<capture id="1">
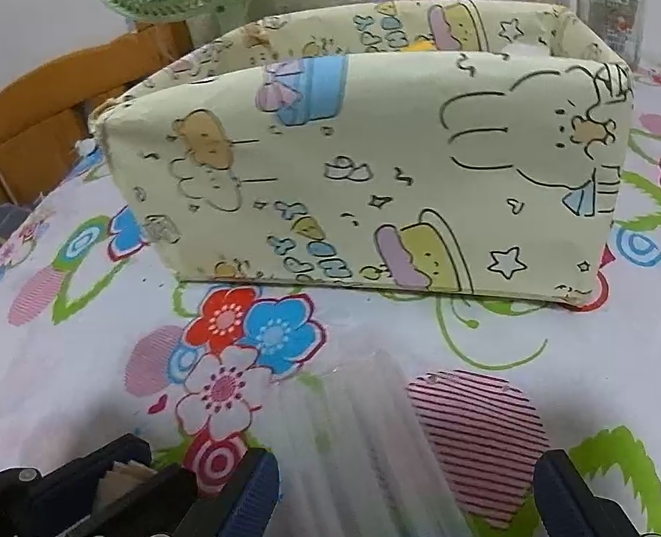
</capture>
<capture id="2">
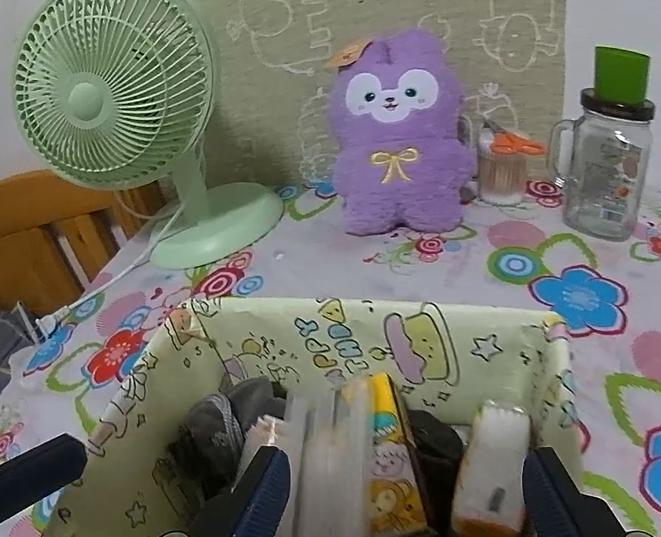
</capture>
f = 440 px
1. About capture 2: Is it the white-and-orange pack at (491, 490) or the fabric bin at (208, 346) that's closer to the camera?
The white-and-orange pack
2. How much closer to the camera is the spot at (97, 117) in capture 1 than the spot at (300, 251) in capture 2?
28.7 centimetres
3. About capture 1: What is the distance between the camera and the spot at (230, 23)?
48.7 centimetres
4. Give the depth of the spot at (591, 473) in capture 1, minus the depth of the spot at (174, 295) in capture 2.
-31.8 centimetres
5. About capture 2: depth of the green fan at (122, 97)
32.1 centimetres
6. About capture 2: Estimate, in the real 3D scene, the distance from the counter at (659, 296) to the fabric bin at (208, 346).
34.6 centimetres
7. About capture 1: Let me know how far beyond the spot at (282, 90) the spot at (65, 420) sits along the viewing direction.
4.6 centimetres
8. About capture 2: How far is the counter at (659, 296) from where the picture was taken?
29.3 centimetres
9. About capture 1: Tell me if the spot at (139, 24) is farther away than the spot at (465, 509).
Yes
